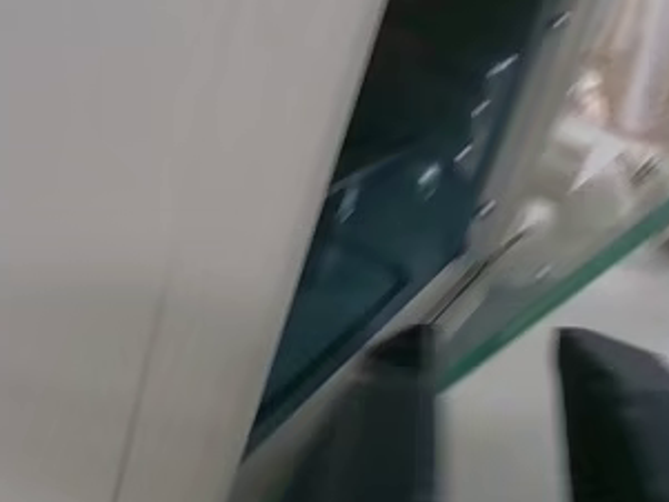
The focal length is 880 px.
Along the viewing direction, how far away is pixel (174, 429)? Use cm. 15.4 centimeters
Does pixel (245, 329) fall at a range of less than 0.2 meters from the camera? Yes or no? yes
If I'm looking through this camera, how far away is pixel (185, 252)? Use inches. 5.5 inches
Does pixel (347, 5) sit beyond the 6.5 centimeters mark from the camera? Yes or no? yes
